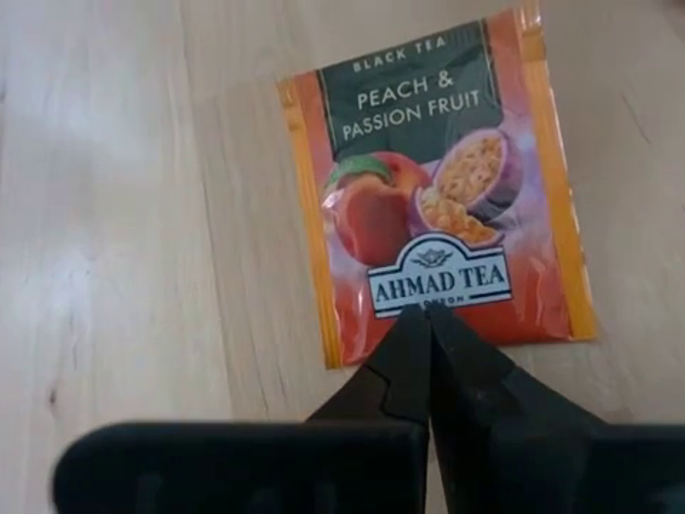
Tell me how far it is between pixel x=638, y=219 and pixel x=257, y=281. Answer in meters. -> 0.097 m
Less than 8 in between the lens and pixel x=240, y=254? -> yep
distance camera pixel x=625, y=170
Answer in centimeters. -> 10.1 cm
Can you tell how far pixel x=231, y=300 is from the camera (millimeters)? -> 134 mm
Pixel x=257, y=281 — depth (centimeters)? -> 13.2 cm
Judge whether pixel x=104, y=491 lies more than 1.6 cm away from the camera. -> yep
